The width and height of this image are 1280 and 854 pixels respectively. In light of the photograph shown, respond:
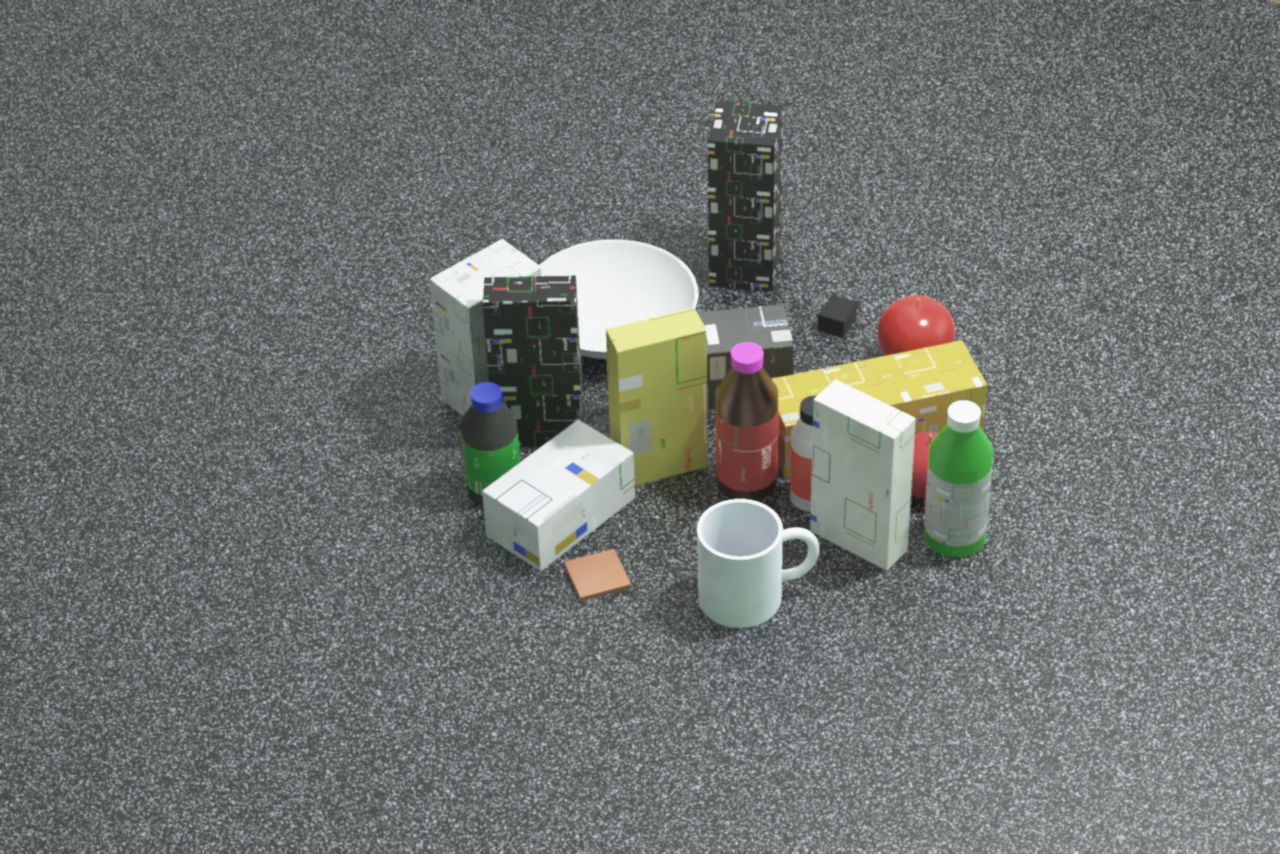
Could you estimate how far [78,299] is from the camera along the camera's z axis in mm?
2899

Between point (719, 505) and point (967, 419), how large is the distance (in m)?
0.246

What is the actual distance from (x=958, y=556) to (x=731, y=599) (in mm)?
242

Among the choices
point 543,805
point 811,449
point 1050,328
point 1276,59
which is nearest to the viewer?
point 543,805

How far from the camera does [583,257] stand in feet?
9.445

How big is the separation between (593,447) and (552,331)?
4.76 inches

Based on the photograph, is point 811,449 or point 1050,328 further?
point 1050,328

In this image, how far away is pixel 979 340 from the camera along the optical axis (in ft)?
9.225

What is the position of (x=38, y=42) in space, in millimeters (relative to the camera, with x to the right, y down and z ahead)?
(-739, -472, 3266)

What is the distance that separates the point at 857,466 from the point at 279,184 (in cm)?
87.7

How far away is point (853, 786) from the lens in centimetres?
237.0

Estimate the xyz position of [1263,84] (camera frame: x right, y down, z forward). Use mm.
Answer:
(736, -404, 3138)

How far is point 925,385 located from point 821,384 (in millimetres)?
104

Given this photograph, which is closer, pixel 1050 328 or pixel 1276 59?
pixel 1050 328

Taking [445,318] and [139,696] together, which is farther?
[445,318]

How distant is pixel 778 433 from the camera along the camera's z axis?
265.0cm

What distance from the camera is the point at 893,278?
2.891 meters

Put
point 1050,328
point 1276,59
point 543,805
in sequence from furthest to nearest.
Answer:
point 1276,59
point 1050,328
point 543,805

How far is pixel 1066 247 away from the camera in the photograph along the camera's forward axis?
9.589 feet

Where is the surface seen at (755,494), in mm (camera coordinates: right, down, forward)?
(114, 67, 2634)

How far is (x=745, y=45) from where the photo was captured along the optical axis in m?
3.224

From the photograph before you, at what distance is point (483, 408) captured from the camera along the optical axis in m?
2.571

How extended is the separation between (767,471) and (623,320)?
308mm
